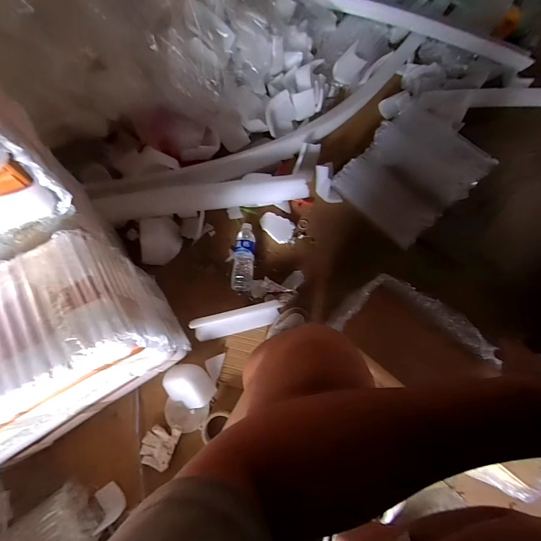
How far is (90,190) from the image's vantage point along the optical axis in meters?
0.87

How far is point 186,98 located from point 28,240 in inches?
22.03

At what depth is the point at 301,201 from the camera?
39.87 inches

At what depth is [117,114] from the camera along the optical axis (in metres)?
0.81

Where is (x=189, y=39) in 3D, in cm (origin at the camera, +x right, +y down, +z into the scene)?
(-21.0, -59.9, 76.4)

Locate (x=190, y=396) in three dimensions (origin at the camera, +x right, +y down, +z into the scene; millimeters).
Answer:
(-213, 336, 782)

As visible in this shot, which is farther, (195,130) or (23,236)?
(195,130)

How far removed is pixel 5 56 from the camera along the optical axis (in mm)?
644

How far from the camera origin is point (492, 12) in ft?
3.58

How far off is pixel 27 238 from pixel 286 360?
1.643 feet

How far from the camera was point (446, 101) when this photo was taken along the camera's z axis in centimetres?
105.9

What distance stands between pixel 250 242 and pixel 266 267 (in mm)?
94

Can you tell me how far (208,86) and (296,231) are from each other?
0.49 m

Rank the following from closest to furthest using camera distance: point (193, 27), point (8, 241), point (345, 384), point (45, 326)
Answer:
1. point (345, 384)
2. point (45, 326)
3. point (8, 241)
4. point (193, 27)

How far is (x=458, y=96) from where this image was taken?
1016mm

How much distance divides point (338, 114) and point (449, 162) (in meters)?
0.41

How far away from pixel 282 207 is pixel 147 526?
89.0 centimetres

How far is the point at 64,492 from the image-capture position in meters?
0.69

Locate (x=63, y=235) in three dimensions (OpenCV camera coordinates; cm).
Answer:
(-33.8, -5.6, 48.1)

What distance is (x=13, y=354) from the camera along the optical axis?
0.42 meters

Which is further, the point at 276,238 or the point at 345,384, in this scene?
the point at 276,238

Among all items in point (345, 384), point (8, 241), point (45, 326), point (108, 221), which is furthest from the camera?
point (108, 221)

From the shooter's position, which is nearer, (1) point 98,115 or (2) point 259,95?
(1) point 98,115
